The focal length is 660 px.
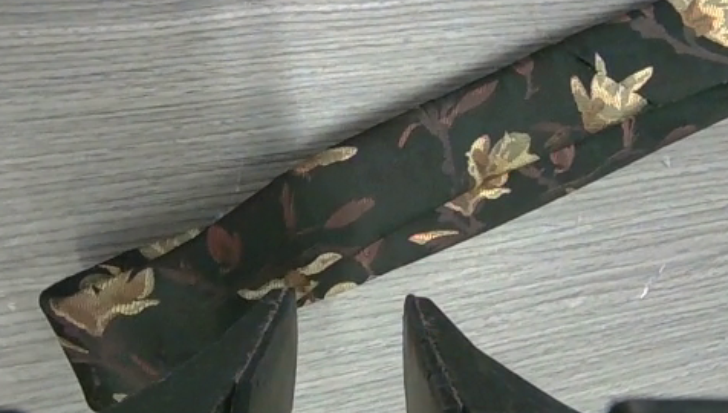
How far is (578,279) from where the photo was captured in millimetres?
236

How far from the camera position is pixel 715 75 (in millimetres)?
219

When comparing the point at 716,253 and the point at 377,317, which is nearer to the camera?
the point at 377,317

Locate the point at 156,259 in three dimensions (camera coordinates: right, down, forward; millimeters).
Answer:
(-59, 15, 187)

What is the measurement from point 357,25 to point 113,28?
6.8 cm

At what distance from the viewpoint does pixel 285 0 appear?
0.188 m

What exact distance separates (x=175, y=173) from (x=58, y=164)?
0.031 metres

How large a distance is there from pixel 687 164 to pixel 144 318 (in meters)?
0.191

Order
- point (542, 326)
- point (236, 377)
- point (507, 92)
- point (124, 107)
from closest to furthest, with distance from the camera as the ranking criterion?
point (236, 377) → point (124, 107) → point (507, 92) → point (542, 326)

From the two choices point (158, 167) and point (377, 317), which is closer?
point (158, 167)

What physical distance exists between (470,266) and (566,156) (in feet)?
0.157

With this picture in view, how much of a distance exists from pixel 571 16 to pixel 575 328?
10.9 centimetres

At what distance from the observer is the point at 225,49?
7.34 inches

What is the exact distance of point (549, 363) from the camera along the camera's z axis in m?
0.241

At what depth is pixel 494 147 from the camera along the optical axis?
206 millimetres

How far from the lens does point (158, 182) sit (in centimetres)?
18.9

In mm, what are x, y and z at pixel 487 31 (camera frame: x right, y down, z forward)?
(38, -54, 206)

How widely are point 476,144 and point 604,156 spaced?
0.156 ft

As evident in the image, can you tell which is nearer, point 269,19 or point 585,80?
point 269,19

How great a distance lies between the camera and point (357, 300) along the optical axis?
8.44 inches

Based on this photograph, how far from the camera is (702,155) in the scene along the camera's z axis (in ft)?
0.783

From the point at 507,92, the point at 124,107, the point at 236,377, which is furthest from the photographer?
the point at 507,92

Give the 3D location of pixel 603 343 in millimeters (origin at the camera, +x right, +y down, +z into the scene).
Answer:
(89, 51, 245)
